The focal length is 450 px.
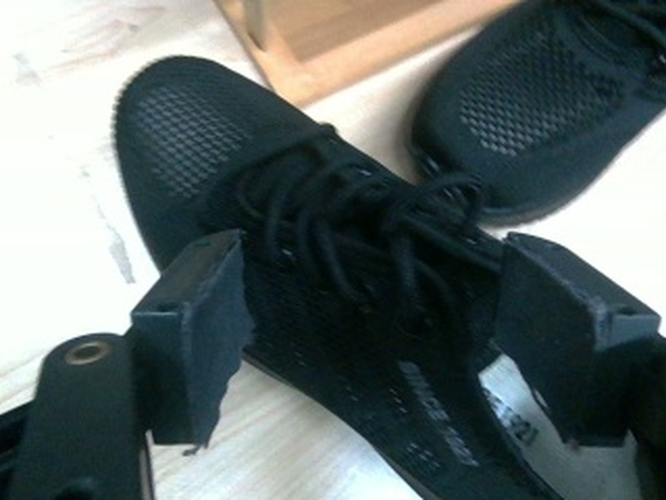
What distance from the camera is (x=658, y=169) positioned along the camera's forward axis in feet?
0.843

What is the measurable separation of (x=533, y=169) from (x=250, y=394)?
0.529 ft

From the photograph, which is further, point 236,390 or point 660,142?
point 660,142

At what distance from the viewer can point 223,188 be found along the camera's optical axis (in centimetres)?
16.0

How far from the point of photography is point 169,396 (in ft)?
0.243

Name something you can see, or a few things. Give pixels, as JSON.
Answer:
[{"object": "black lace-up shoe", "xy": [325, 313]}]

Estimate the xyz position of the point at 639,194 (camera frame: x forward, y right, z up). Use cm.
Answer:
(25.1, 17.1, 3.1)

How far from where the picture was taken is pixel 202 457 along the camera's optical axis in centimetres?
19.7

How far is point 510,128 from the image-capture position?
19.6 centimetres

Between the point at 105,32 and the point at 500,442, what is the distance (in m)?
0.280

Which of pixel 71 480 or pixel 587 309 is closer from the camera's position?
pixel 71 480

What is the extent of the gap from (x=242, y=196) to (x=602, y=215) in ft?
0.654

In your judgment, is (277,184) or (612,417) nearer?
(612,417)

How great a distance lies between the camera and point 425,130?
20.5 cm

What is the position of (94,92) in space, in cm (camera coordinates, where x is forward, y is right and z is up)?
(24.2, -13.0, 8.6)

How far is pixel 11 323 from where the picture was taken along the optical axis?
20.5cm

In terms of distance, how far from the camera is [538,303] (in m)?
0.085

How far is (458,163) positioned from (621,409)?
135mm
